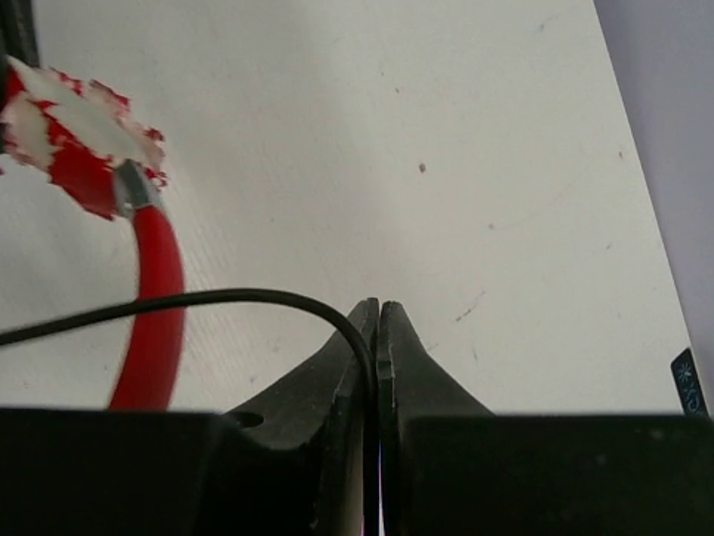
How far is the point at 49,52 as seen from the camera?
305 mm

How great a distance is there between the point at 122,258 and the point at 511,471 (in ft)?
1.059

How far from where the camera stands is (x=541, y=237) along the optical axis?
0.452m

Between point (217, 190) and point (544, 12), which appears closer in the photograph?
point (217, 190)

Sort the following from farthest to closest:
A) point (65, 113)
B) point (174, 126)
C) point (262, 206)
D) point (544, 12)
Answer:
point (544, 12) → point (262, 206) → point (174, 126) → point (65, 113)

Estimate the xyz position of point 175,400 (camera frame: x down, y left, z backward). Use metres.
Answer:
(0.075, 0.103, -0.341)

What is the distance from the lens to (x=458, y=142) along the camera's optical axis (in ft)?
1.357

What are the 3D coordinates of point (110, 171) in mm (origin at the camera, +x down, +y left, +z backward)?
(-23, 58, -140)

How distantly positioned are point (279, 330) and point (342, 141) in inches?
5.01

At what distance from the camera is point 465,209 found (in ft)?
1.376

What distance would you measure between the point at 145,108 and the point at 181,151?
0.029 meters

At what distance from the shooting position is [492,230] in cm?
43.0

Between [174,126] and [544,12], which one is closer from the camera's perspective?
[174,126]

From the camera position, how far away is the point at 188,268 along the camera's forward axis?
0.340 meters

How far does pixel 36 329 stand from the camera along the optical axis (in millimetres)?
305

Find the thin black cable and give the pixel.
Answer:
[248, 295]

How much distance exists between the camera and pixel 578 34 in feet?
1.498

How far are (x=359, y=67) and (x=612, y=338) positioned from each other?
0.317 m
